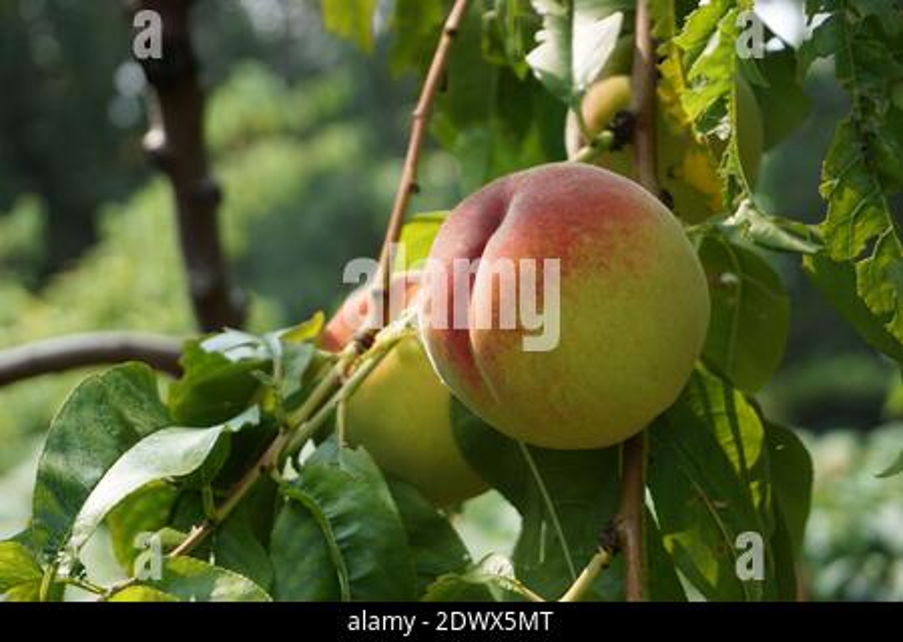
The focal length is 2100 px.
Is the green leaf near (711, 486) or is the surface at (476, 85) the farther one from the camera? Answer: The surface at (476, 85) sits farther back.
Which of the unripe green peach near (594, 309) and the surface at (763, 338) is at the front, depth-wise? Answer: That's the unripe green peach near (594, 309).
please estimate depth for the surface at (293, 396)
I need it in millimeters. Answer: Close to 573mm.
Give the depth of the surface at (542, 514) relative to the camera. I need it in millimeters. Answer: Depth: 556mm.
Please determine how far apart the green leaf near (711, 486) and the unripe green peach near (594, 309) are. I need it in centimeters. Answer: My estimate is 7.7cm.
